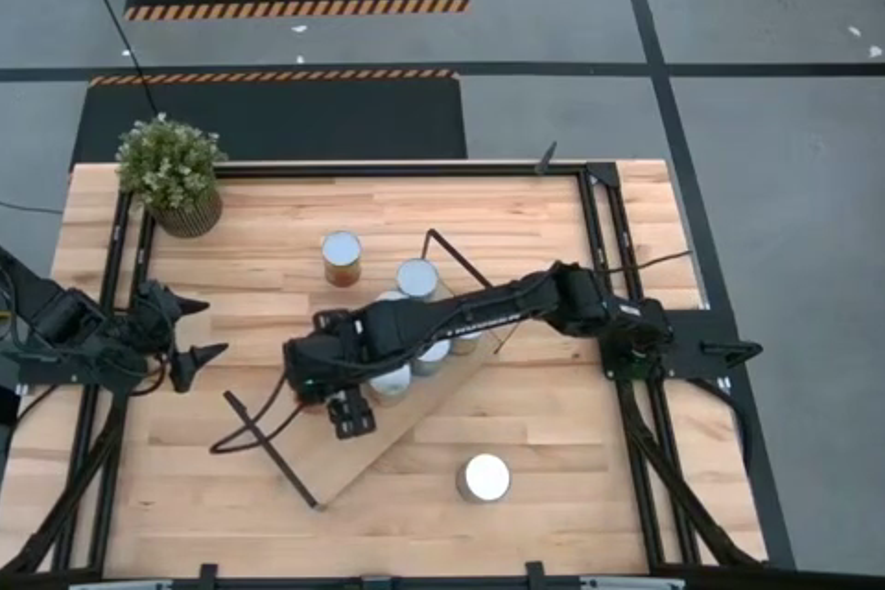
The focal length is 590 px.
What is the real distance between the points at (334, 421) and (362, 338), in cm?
14.3
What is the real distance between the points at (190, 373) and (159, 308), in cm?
10.0
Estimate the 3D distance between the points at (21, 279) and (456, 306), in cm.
56.7
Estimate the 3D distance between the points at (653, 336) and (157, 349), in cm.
73.8
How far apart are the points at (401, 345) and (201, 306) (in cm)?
41.4
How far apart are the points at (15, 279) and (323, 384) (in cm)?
42.8
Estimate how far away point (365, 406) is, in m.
0.813
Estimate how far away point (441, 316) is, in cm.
68.2
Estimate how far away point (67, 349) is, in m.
0.755
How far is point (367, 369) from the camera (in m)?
0.679
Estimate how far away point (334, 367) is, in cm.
70.6
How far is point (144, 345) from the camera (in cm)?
83.3
